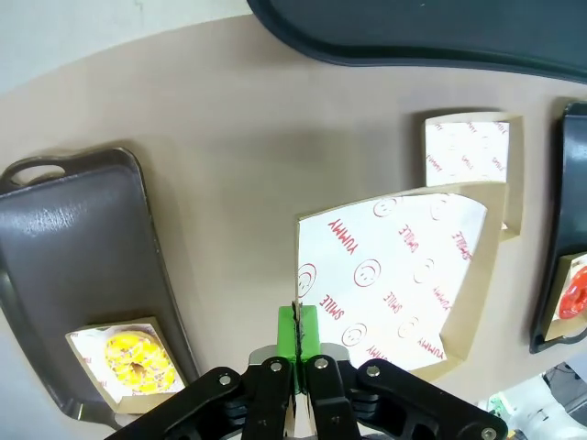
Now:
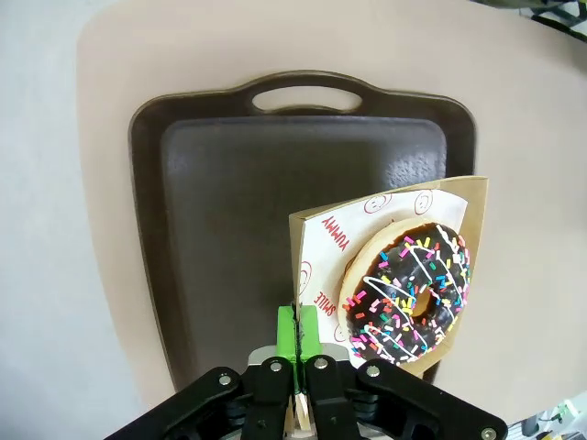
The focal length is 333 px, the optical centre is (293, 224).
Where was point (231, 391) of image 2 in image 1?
on the gripper
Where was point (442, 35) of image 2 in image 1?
[122, 81]
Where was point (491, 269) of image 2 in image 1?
[232, 282]
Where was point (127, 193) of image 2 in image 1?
out of view
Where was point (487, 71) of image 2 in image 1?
[170, 96]
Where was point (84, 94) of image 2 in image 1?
out of view
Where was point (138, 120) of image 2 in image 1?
out of view
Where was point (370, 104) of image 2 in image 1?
[67, 166]
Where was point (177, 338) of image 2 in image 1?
[29, 340]
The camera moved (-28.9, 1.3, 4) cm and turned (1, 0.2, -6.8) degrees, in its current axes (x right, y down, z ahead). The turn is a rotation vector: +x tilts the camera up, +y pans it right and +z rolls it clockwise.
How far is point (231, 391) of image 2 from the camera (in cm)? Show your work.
In image 1: it moves with the camera, so can't triangulate
Estimated depth ≈ 8.9 cm
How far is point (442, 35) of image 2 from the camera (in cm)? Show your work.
In image 1: (122, 81)
Lens distortion: too large to triangulate
Estimated depth ≈ 24.5 cm
